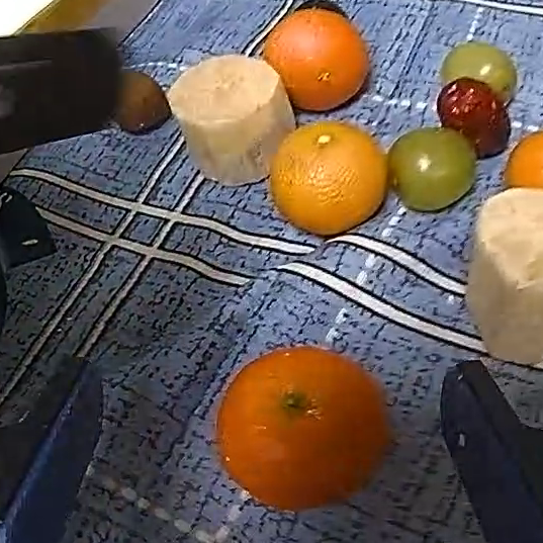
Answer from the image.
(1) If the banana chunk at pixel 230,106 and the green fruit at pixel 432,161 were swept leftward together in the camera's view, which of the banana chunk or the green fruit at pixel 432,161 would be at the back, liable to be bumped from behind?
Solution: the green fruit
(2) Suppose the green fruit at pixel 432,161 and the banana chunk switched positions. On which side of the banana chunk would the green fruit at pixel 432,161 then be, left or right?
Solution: left
